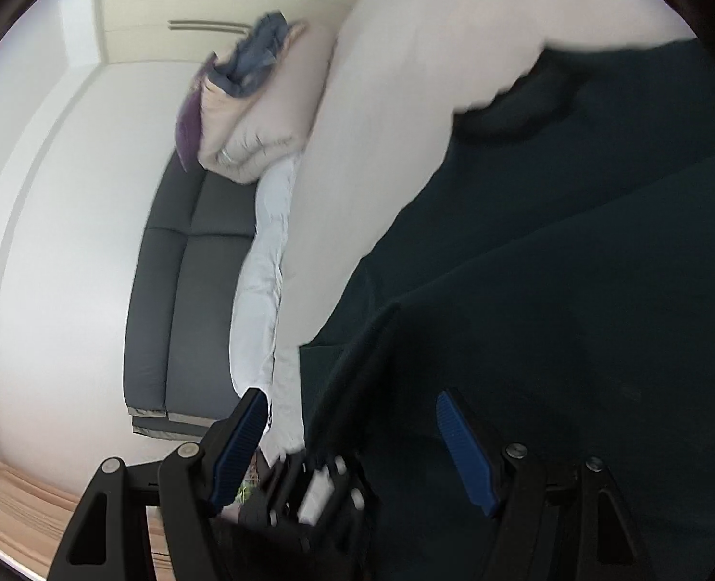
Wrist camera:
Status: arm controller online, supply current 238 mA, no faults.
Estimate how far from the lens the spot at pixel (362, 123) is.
42.9 centimeters
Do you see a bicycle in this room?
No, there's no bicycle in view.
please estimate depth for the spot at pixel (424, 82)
25.8 centimeters
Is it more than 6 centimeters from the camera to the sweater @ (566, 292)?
yes
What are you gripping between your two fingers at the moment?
Nothing, the fingers are open.
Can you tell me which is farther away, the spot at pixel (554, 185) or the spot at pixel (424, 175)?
the spot at pixel (424, 175)
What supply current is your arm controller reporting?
My arm controller is reporting a supply current of 238 mA.
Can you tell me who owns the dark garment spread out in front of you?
I can't tell who owns the dark garment just from what I see.
